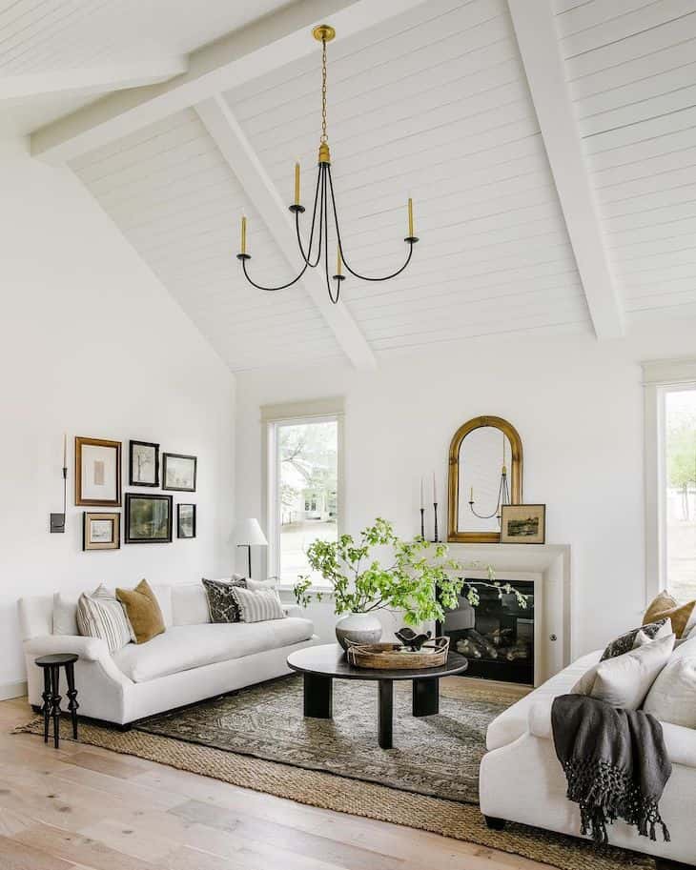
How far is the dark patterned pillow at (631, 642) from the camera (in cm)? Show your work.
Opposite edges: (601, 655), (670, 623)
Actual size: about 34.1 cm
Size in pixels = sqrt((670 - 601)^2 + (655 - 623)^2) = 76 px
Focal length: about 760 px
Distance = focal length * actual size / size in pixels = 760 * 34.1 / 76 = 341.0 cm
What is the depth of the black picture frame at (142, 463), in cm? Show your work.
Opposite edges: (144, 441), (144, 487)
Actual size: about 36.9 cm
Size in pixels = 487 - 441 = 46 px
Distance = focal length * actual size / size in pixels = 760 * 36.9 / 46 = 609.7 cm
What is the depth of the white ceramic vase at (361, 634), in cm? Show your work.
Opposite edges: (335, 631), (382, 631)
Actual size: about 26.2 cm
Size in pixels = 382 - 335 = 47 px
Distance = focal length * actual size / size in pixels = 760 * 26.2 / 47 = 423.7 cm
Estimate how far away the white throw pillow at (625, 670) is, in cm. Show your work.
Opposite edges: (572, 691), (673, 649)
Actual size: about 41.7 cm
Size in pixels = sqrt((673 - 572)^2 + (691 - 649)^2) = 109 px
Distance = focal length * actual size / size in pixels = 760 * 41.7 / 109 = 290.8 cm
